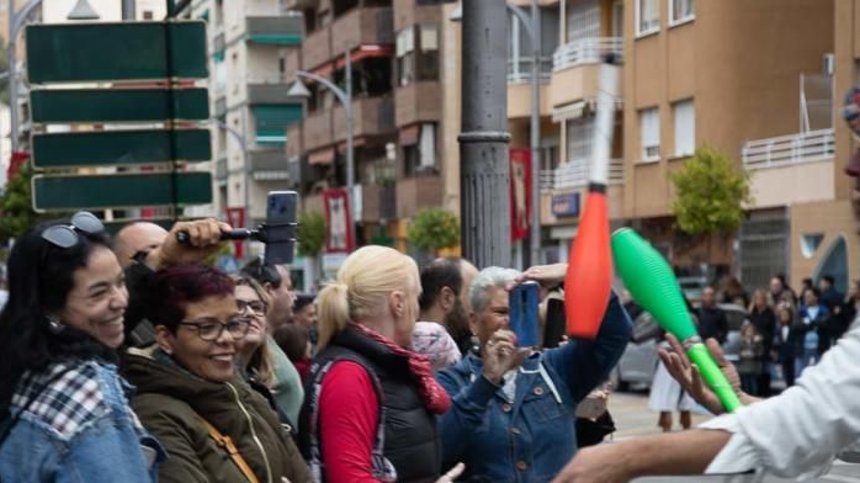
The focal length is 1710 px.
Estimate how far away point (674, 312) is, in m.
3.61
